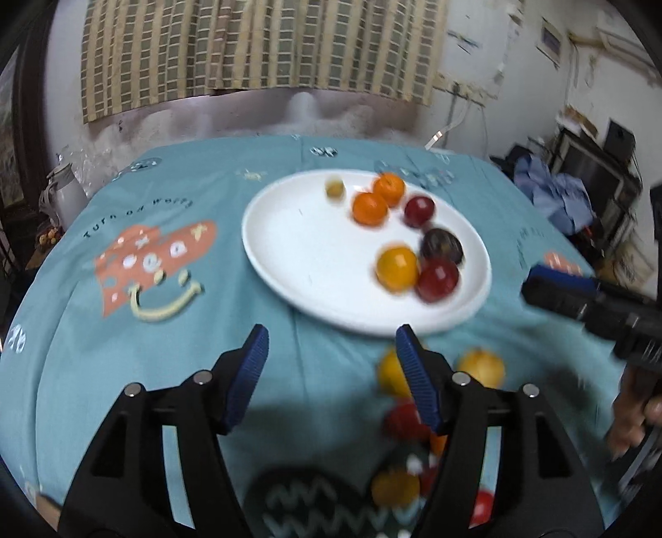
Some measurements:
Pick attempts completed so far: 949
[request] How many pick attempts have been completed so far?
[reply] 949 pick attempts
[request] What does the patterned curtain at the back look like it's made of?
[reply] It looks like it's made of woven fabric.
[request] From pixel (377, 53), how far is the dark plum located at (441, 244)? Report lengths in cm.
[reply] 82.6 cm
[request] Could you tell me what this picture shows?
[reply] Black gripper jaws reach over a table with a blue-green printed cloth, where small colorful fruits lie on and beside a white plate, with a patterned curtain behind.
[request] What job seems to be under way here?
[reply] Small fruits seem to be getting moved between the table and a plate with grippers.
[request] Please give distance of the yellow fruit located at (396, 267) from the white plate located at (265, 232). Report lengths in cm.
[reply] 13.0 cm
